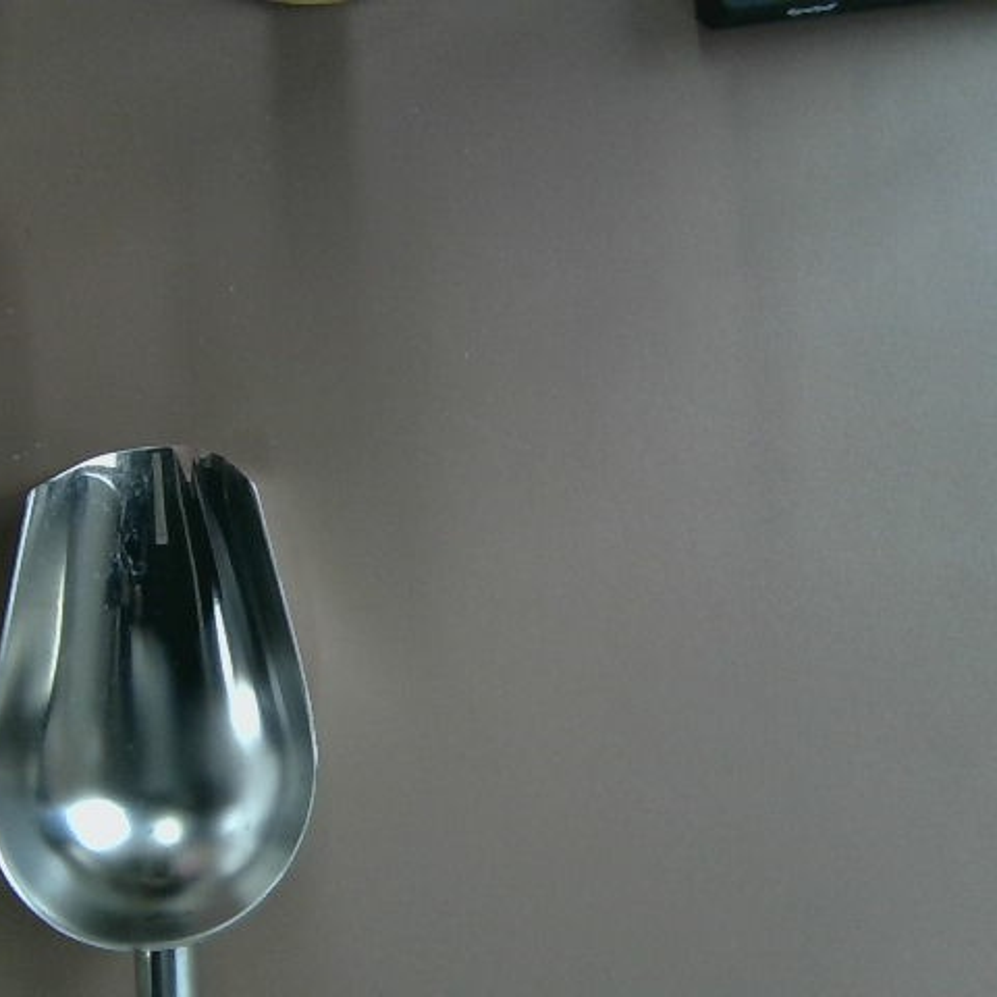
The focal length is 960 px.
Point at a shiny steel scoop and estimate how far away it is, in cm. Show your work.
Pixel: (152, 748)
Endpoints: (128, 948), (187, 450)
Apparent size = sqrt((187 - 128)^2 + (948 - 450)^2) = 501 px
Actual size: about 15.0 cm
Depth = focal length * actual size / apparent size = 960 * 15.0 / 501 = 28.7 cm
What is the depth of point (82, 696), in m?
0.298
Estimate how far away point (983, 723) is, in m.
0.334
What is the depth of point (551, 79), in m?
0.316
